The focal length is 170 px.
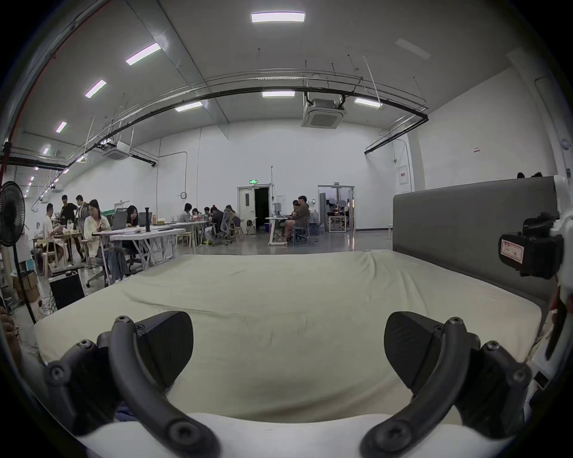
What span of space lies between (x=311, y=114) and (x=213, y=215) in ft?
12.213

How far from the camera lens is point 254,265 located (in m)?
1.122

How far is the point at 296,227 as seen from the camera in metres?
4.401

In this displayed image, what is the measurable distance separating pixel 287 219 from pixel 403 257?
3527 mm

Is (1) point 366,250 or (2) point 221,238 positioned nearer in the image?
(1) point 366,250

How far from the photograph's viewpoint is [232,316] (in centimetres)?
51.0

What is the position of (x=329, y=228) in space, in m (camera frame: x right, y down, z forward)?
(1.868, -0.025, 7.360)

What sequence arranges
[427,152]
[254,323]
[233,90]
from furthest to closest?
[427,152] > [233,90] > [254,323]

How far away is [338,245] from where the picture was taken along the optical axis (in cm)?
444.0

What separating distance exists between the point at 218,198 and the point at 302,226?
4.473 m

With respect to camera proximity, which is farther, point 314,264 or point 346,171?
point 346,171

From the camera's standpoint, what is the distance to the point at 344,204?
291.55 inches

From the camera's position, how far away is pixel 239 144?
22.496 ft

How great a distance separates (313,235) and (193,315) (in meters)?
6.057

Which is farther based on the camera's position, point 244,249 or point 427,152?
point 427,152

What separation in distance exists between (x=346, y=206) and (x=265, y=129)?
201.05 inches

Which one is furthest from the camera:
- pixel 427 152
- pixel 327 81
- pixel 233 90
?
pixel 427 152

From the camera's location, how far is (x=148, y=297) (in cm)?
54.5

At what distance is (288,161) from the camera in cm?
702.1

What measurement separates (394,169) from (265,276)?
8902 mm

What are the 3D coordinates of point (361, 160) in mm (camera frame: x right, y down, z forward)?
(3528, -3255, 7076)

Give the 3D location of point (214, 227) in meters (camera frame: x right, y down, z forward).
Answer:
(-2.030, -0.067, 4.524)

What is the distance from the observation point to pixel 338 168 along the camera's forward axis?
23.320 ft
